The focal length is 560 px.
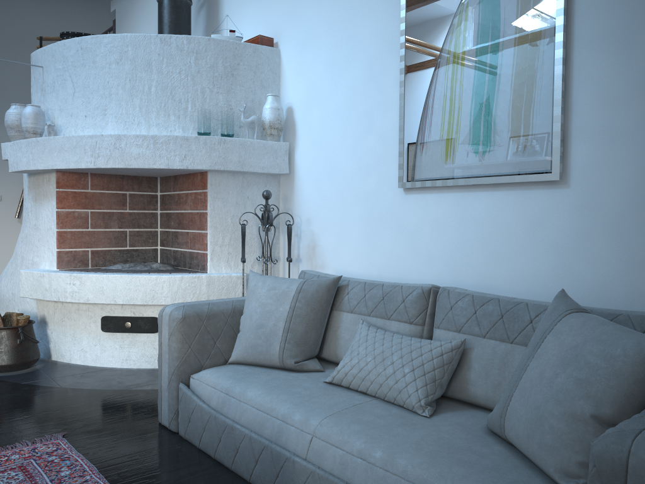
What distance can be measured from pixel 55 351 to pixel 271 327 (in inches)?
90.0

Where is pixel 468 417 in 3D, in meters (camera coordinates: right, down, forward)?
(0.52, 0.62, 1.98)

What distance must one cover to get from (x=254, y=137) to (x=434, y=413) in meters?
2.52

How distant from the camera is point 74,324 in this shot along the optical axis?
13.1ft

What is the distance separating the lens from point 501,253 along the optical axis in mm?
2765

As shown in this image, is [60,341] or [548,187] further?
[60,341]

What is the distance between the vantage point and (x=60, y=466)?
91.0 inches

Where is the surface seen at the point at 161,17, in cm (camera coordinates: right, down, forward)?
(-132, -184, 457)

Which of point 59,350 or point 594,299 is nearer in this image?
point 594,299

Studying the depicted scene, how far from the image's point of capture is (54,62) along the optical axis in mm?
4060

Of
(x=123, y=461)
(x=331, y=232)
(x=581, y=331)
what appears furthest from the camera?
(x=331, y=232)

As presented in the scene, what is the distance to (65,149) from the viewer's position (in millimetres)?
3800

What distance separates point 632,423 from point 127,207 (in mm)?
3866

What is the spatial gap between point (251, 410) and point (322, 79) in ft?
7.78

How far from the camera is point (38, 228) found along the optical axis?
4.20 metres

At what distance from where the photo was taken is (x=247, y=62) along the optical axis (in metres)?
4.02

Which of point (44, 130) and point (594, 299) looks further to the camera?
point (44, 130)

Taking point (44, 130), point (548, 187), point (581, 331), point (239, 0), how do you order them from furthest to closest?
point (239, 0) > point (44, 130) > point (548, 187) > point (581, 331)

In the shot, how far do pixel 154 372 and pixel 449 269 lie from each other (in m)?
2.11

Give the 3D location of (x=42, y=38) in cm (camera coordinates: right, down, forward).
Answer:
(-211, -153, 420)

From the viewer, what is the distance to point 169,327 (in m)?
2.70

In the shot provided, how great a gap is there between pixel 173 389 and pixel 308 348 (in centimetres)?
70

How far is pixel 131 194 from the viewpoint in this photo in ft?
14.3
